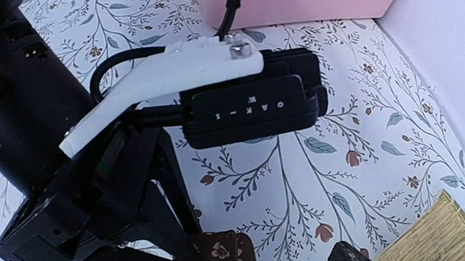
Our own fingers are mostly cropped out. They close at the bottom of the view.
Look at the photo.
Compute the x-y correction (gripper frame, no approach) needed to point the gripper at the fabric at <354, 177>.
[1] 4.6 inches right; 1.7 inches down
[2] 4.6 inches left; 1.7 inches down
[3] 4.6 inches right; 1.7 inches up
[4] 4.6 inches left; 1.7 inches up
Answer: 1
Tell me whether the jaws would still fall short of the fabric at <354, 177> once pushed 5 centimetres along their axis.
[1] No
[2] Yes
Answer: 2
